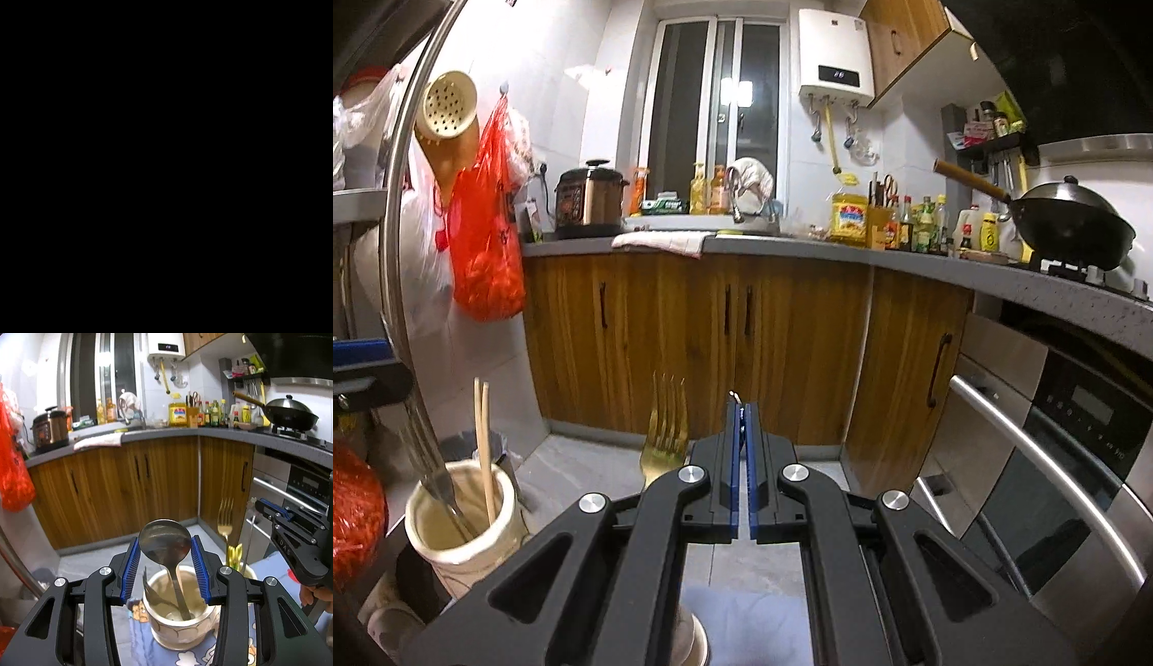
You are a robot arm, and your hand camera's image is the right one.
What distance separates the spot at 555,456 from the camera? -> From where the picture was taken, the spot at 555,456 is about 102.3 cm away.
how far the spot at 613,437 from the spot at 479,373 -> distance from the spot at 613,437 to the spot at 479,373 is roughly 57.5 cm
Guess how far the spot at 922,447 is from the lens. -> The depth of the spot at 922,447 is 54.4 cm.
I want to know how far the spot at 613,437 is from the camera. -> From the viewpoint of this photo, the spot at 613,437 is 112.0 cm away.
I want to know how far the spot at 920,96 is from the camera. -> In this image, the depth of the spot at 920,96 is roughly 89.6 cm.
